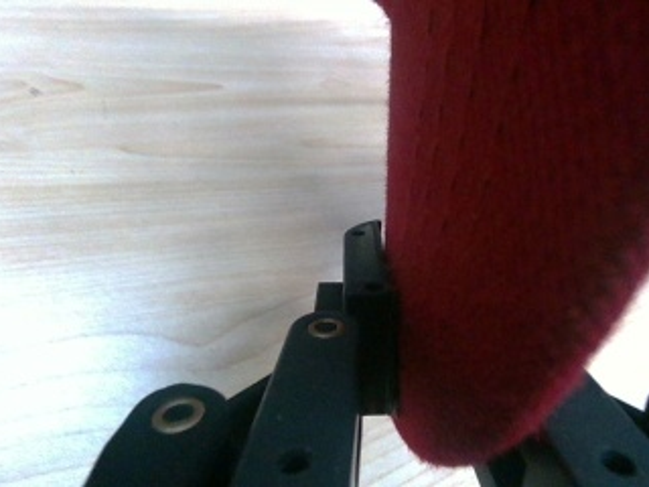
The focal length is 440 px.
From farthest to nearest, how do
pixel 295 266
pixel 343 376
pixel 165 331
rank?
pixel 295 266
pixel 165 331
pixel 343 376

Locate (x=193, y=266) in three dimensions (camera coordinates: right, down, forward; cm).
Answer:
(-5.3, 1.0, 18.4)

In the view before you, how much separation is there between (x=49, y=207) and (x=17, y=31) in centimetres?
13.5

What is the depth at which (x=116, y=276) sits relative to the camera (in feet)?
0.57

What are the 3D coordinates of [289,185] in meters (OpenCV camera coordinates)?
(-0.017, -0.029, 0.223)

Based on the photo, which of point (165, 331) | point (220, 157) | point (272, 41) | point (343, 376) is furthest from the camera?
point (272, 41)

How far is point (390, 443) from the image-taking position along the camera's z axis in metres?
0.15

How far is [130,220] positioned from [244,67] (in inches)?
5.32

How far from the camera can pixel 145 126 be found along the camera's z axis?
228 millimetres

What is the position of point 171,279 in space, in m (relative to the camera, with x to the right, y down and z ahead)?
(-0.060, 0.014, 0.178)

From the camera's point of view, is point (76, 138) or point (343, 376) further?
point (76, 138)

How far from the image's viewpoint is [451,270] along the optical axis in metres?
0.06

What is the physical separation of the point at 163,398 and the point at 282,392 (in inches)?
0.66

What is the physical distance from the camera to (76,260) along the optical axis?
0.17 metres

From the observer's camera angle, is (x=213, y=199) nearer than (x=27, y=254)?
No

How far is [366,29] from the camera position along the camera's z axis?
1.127ft

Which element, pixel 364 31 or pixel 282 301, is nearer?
pixel 282 301

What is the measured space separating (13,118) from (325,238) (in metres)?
0.16

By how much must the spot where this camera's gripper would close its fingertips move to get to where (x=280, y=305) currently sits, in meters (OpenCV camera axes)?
(-0.035, 0.018, 0.069)

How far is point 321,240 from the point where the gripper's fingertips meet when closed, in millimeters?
96

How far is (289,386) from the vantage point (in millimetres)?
62

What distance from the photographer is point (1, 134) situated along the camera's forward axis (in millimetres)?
206

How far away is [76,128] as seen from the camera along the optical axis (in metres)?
0.22

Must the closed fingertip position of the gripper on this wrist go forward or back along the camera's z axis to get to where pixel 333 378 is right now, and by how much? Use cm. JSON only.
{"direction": "back", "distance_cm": 5.0}

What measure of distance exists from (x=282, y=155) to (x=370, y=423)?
5.57 inches

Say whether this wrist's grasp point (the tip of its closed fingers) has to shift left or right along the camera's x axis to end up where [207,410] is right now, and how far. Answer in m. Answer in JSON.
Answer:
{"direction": "left", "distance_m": 0.032}

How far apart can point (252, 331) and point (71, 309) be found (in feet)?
0.21
